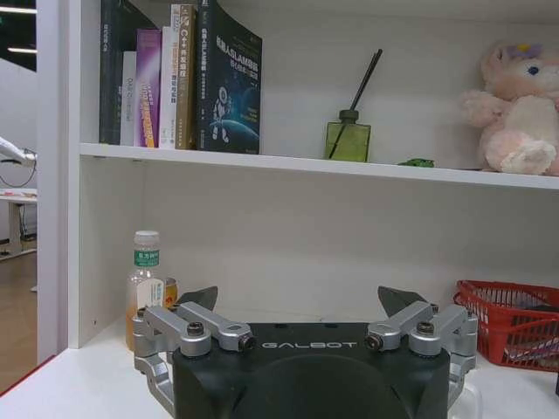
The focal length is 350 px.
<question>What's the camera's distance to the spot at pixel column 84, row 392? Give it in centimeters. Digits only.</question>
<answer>46.6</answer>
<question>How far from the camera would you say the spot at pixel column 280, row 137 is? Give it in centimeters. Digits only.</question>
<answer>74.6</answer>
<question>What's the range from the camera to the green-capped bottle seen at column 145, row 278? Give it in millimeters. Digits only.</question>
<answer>570</answer>
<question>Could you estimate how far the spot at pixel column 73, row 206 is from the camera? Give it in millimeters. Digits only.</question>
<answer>506</answer>
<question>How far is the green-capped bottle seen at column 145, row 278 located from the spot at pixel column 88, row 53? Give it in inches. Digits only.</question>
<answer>14.5</answer>
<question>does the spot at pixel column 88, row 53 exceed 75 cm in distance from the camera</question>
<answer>Nope.</answer>
